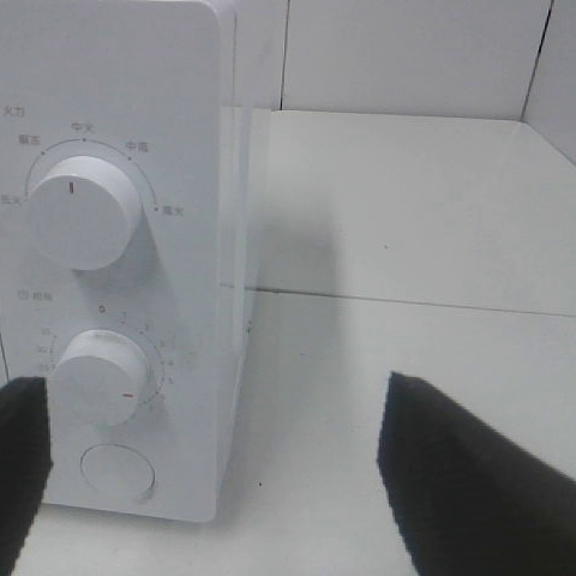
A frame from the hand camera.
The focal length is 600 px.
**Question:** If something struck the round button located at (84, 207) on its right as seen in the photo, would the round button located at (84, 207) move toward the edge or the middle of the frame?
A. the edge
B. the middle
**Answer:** A.

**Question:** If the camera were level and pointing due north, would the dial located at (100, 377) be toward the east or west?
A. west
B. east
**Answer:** A.

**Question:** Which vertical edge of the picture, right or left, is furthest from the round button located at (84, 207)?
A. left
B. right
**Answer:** B.

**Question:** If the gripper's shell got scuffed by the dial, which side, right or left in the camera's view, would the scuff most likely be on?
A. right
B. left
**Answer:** B.

